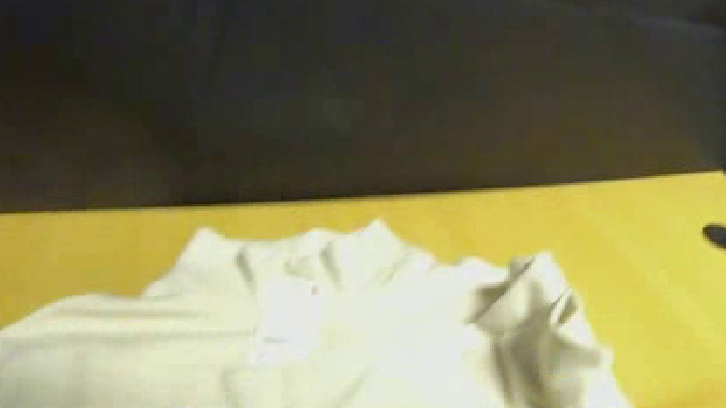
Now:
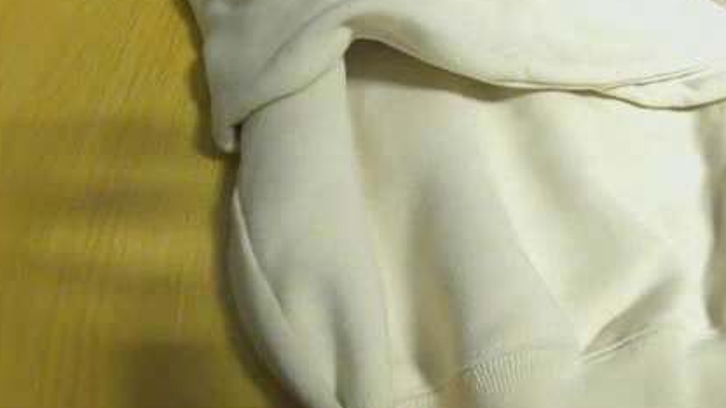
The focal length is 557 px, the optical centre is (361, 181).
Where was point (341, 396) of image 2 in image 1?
out of view
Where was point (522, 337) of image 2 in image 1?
out of view
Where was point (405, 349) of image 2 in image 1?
out of view
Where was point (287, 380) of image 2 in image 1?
out of view
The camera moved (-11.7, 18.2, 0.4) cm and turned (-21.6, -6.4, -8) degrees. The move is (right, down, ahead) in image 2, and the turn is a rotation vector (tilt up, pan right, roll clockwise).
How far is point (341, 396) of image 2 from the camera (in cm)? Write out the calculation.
In image 1: out of view, so can't triangulate
Depth ≈ 13.8 cm
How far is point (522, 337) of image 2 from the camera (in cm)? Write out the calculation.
In image 1: out of view, so can't triangulate
Depth ≈ 14.9 cm
